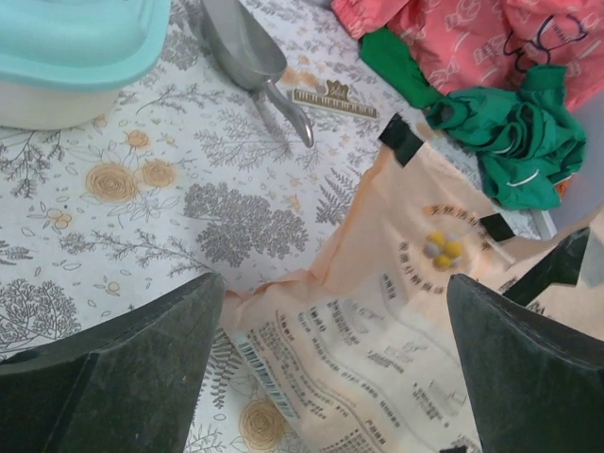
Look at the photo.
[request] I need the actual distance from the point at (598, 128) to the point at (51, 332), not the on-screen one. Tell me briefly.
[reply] Looks like 89.1 centimetres.
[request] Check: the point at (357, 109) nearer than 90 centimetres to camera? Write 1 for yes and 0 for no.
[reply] 1
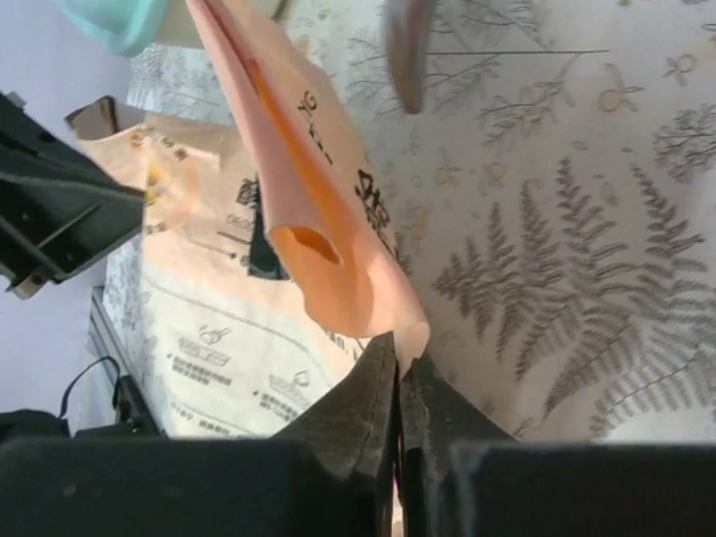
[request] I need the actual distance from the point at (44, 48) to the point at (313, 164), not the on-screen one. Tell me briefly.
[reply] Looks like 68.5 centimetres.
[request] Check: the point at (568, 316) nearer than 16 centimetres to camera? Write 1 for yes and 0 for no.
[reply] 0
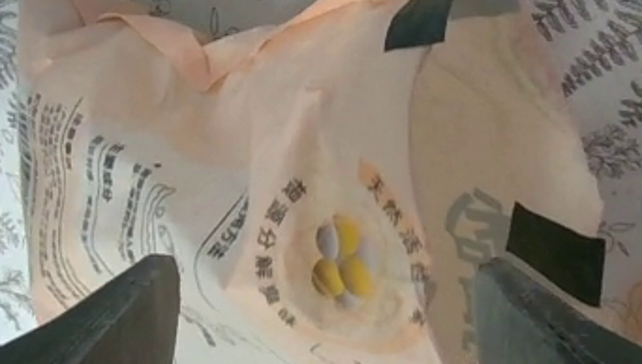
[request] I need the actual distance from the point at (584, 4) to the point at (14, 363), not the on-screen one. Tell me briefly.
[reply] Looks like 21.0 centimetres.
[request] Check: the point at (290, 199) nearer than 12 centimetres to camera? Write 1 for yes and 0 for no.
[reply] 0
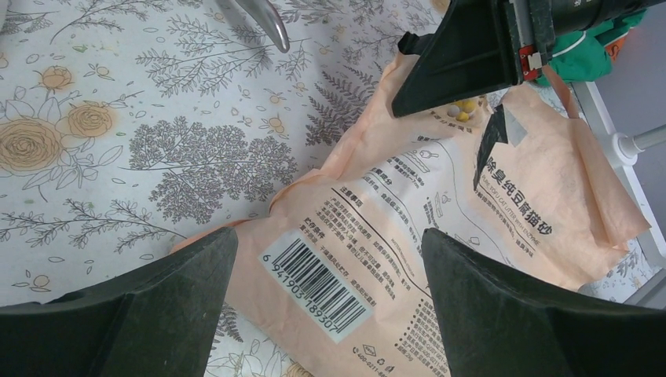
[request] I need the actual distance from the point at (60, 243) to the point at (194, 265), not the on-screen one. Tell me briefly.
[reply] Looks like 17.7 centimetres.
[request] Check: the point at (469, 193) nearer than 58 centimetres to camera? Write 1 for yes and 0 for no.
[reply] 1
